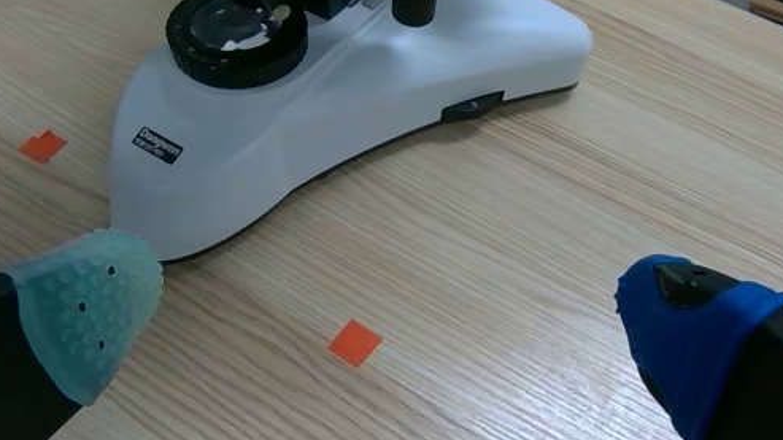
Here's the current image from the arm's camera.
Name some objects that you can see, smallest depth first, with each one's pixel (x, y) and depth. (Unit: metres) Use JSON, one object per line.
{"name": "orange tape square", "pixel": [354, 343], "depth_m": 0.302}
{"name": "orange tape square", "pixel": [42, 148], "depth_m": 0.344}

